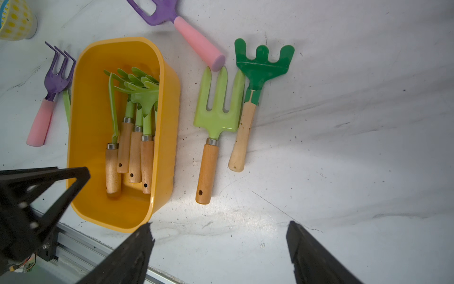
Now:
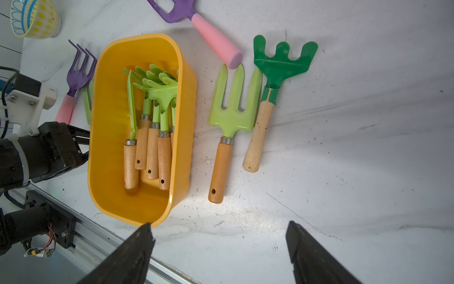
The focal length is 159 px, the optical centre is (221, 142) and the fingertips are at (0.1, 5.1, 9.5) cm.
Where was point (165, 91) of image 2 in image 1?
[147, 94]
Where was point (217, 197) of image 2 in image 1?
[204, 198]
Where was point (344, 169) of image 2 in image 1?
[323, 165]
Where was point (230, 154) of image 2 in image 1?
[216, 155]
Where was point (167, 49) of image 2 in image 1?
[147, 53]
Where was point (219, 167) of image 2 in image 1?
[205, 168]
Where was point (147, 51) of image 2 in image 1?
[128, 54]
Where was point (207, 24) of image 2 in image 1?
[189, 27]
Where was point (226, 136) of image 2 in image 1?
[211, 137]
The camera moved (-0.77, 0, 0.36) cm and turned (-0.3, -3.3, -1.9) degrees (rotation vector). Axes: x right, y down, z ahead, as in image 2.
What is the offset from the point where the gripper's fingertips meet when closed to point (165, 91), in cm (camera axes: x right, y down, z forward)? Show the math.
Same point in image 1: (147, 94)
Lens distortion: small
Without the rotation = (147, 94) rotated by (0.3, 3.3, 1.9) degrees = (159, 92)
Shift in x = 159 - 165 = -6 px, too small to triangulate
Depth by eye ≈ 25.7 cm
Right of the camera ≈ -9.1 cm
Down from the camera ≈ -7.7 cm
Offset = (right, down, depth) - fingertips = (-9.1, -7.7, 25.7) - (0.1, 5.1, 9.5) = (-9.2, -12.8, 16.2) cm
Between the fingers? no
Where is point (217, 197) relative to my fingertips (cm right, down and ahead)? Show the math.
Same point in image 1: (204, 198)
Lens distortion: small
Without the rotation = (204, 198) rotated by (0.3, 3.3, 1.9) degrees = (211, 196)
Shift in x = 211 - 217 = -6 px, too small to triangulate
Depth by eye ≈ 22.1 cm
Right of the camera ≈ -0.6 cm
Down from the camera ≈ 7.1 cm
Offset = (right, down, depth) - fingertips = (-0.6, 7.1, 22.1) - (0.1, 5.1, 9.5) = (-0.7, 2.0, 12.6) cm
Between the fingers? no
